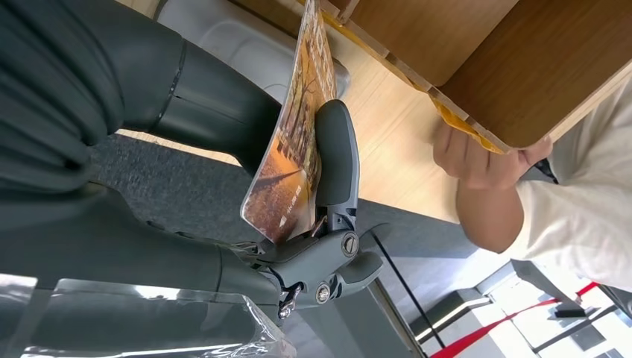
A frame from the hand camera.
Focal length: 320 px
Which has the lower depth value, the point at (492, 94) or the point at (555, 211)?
The point at (492, 94) is closest.

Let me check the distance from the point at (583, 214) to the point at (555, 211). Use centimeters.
The distance is about 4.0 cm.

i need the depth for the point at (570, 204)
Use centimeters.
Estimated at 49.2 cm.

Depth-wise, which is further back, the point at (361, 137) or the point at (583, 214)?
I think the point at (583, 214).

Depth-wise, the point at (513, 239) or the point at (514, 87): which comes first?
Should be the point at (514, 87).

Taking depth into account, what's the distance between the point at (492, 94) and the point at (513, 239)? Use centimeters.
~41.0 cm

